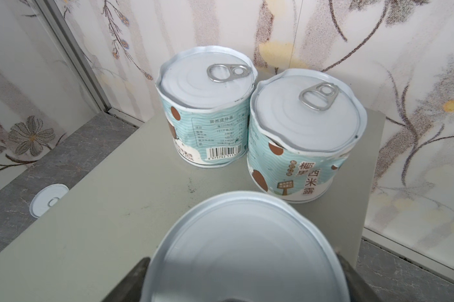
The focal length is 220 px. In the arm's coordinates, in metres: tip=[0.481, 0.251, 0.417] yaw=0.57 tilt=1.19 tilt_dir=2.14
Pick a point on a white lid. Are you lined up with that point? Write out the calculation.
White lid: pixel (307, 129)
Where the gripper would land if it went straight down: (238, 271)
Offset right in the image ≈ 0.043 m
Offset up in the image ≈ 0.072 m
Image right, in the arm's axes = (cos(yaw), sin(yaw)) = (cos(0.57), sin(0.57)) = (0.842, 0.540)
Image up, in the arm's axes = (-sin(yaw), cos(yaw)) = (-0.540, 0.842)
Move = offset right × image right + offset up × image up = 0.043 × (0.842, 0.540) + 0.072 × (-0.540, 0.842) = (-0.003, 0.084) m
New position = tip + move = (0.481, 0.251) + (-0.003, 0.084) = (0.478, 0.335) m
Length of the move = √((-0.003)² + 0.084²) = 0.084 m
Lined up (within 0.02 m)? 0.084 ≥ 0.02, so no
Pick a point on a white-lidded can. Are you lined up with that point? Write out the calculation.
White-lidded can: pixel (205, 81)
Where the gripper would land if it went straight down: (238, 271)
Offset right in the image ≈ -0.025 m
Offset up in the image ≈ 0.116 m
Image right, in the arm's axes = (cos(yaw), sin(yaw)) = (cos(0.57), sin(0.57)) = (0.842, 0.540)
Image up, in the arm's axes = (-sin(yaw), cos(yaw)) = (-0.540, 0.842)
Move = offset right × image right + offset up × image up = -0.025 × (0.842, 0.540) + 0.116 × (-0.540, 0.842) = (-0.084, 0.084) m
New position = tip + move = (0.481, 0.251) + (-0.084, 0.084) = (0.397, 0.335) m
Length of the move = √((-0.084)² + 0.084²) = 0.119 m
Lined up (within 0.02 m)? 0.119 ≥ 0.02, so no
